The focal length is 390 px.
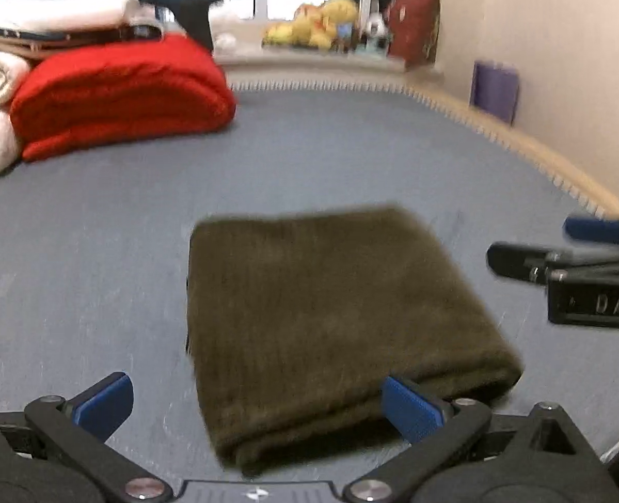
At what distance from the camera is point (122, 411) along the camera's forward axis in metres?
0.110

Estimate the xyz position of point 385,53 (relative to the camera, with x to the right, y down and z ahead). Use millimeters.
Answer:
(356, -873, 1527)

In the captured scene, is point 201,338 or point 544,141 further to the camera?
point 544,141

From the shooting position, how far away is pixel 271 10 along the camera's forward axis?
1.929 metres

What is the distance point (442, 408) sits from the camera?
94 mm

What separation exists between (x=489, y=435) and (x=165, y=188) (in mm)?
669

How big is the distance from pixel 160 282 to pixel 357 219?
247 millimetres

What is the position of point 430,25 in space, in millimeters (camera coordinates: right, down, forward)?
(527, -934, 1342)

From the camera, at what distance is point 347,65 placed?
4.688 feet

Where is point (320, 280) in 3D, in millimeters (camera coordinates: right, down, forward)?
(11, 28, 376)

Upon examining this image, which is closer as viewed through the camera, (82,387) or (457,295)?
(82,387)

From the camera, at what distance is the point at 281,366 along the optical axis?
297mm

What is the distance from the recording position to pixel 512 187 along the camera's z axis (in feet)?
2.597

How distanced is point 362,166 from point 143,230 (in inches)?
18.11

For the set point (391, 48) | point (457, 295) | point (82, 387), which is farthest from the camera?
point (391, 48)

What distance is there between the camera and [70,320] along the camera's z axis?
1.222 ft

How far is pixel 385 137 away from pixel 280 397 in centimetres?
84.0

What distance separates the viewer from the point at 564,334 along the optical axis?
41.9 centimetres

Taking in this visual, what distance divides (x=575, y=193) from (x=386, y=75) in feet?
3.112

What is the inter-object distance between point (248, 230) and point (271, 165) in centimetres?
39.4

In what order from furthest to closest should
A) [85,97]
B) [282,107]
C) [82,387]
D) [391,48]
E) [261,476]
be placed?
[391,48] → [282,107] → [85,97] → [82,387] → [261,476]

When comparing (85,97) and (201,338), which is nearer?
(201,338)

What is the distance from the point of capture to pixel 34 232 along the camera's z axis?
1.694ft
